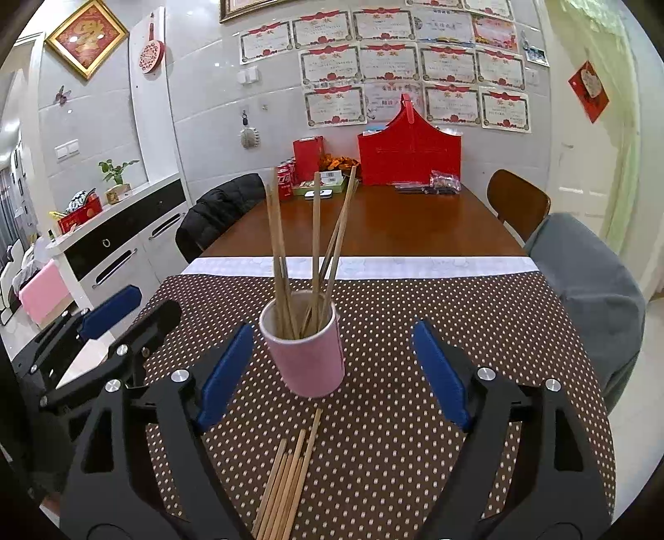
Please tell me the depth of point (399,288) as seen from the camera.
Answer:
About 43.7 cm.
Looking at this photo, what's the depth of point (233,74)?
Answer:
Point (233,74) sits about 99.8 cm away.
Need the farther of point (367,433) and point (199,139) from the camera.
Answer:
Point (199,139) sits farther back.
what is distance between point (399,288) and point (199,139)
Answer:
Estimated: 137.3 cm.
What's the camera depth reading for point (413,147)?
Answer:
Its depth is about 89.1 cm.
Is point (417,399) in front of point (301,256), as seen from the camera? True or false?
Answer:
true
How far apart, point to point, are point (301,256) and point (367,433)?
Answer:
Close to 40.7 cm.
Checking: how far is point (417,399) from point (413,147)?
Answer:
I get 88.8 cm.
